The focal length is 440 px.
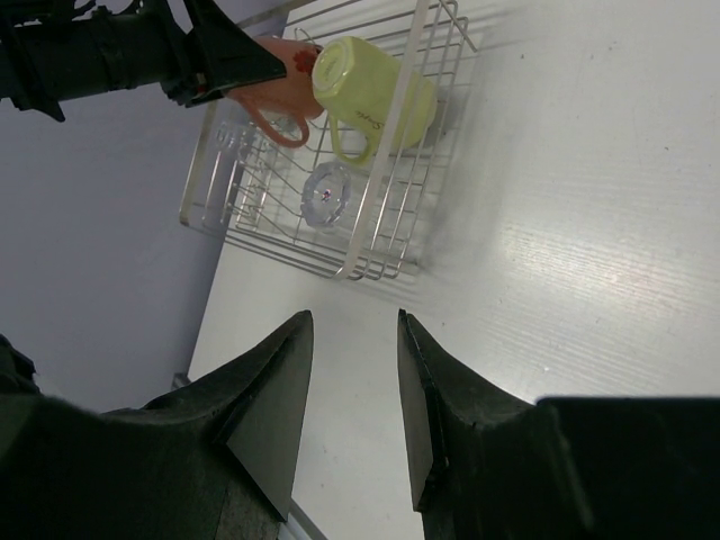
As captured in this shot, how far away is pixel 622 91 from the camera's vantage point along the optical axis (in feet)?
1.153

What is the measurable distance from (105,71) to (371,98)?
0.741 ft

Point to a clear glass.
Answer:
(330, 194)

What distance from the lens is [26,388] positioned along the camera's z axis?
15.74 inches

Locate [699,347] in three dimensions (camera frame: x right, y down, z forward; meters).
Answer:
(0.219, 0.053, 0.290)

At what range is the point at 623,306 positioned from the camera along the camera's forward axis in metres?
0.326

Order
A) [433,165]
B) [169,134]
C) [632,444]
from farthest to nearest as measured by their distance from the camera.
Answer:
1. [169,134]
2. [433,165]
3. [632,444]

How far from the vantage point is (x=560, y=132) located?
1.257 ft

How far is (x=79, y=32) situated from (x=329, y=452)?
1.555ft

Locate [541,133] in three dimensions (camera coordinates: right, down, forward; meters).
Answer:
(0.155, -0.121, 0.395)

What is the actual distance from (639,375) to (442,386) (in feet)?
0.962

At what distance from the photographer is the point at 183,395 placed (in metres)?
0.080

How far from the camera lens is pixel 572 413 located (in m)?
0.033

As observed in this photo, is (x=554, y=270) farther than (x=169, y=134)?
No

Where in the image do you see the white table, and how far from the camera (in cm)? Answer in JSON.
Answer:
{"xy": [585, 225], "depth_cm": 35.5}

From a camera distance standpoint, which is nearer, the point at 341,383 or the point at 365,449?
the point at 365,449

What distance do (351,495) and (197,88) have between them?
44.3cm

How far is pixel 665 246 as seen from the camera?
313mm

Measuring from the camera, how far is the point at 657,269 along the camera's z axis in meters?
0.314
